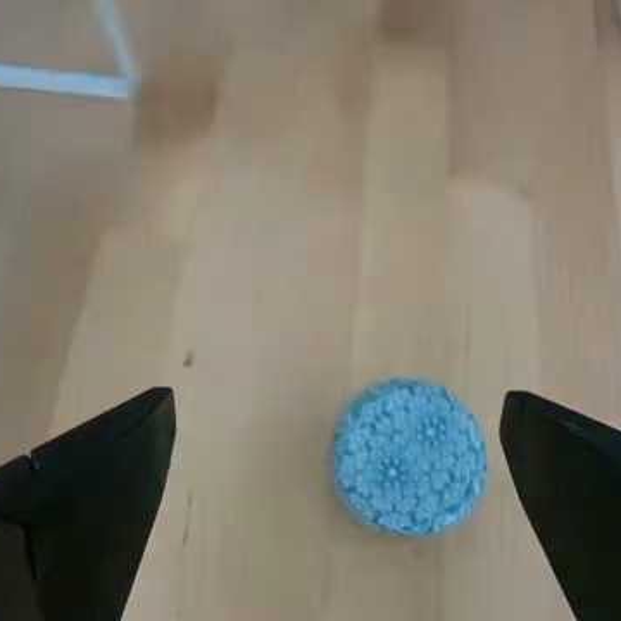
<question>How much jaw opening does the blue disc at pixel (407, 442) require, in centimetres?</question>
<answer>Roughly 6.2 cm.</answer>
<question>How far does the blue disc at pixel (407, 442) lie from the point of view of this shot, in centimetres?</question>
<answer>Close to 22.8 cm.</answer>
